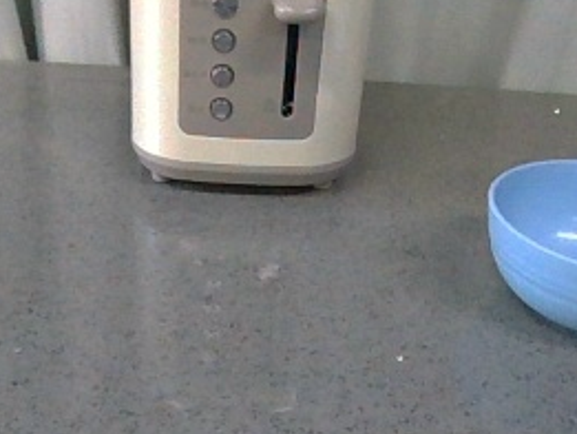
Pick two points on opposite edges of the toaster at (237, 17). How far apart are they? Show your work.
Real size ≈ 14.2 cm
Edge pixels: (130, 13), (369, 24)
Size in the image = sqrt((369 - 130)^2 + (24 - 13)^2) = 239 px
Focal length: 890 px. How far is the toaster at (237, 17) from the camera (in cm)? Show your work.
Depth = focal length * real size / size in the image = 890 * 14.2 / 239 = 52.9 cm
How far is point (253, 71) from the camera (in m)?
0.522
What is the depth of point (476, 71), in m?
0.789
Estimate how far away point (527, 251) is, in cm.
42.0
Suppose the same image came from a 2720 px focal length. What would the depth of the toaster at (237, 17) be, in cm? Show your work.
Depth = focal length * real size / size in the image = 2720 * 14.2 / 239 = 161.6 cm
